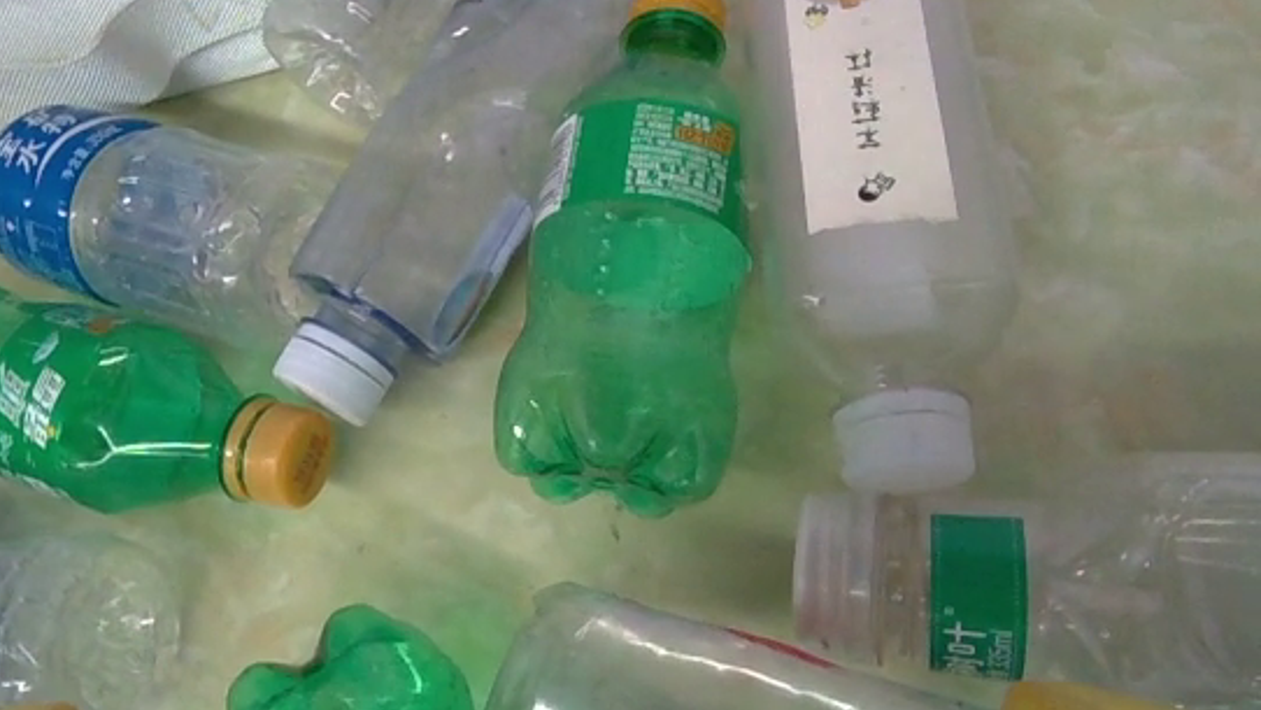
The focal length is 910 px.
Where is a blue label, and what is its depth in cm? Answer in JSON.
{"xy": [33, 168], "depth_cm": 28.9}
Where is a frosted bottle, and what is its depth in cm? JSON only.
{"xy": [880, 180], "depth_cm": 21.3}
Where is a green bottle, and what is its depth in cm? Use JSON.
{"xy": [617, 401], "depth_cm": 21.7}
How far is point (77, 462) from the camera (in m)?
0.259
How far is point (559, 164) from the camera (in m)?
0.245
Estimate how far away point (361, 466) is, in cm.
28.9
